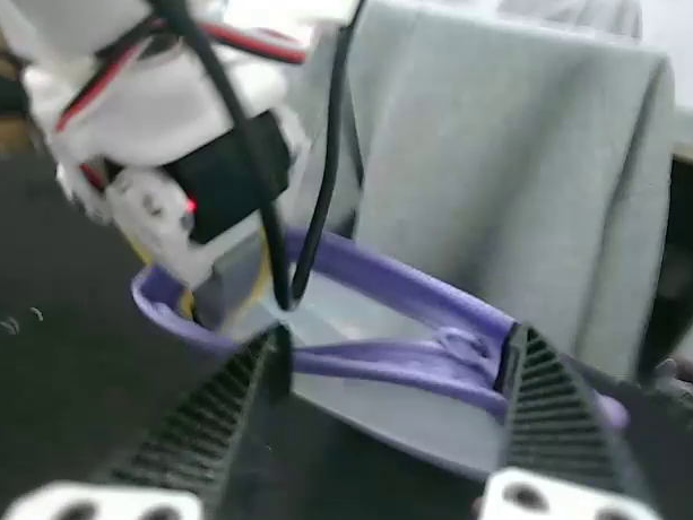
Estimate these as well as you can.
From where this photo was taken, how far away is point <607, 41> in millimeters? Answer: 471 mm
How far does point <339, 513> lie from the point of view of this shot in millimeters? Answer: 274 mm
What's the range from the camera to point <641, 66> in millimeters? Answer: 471 mm
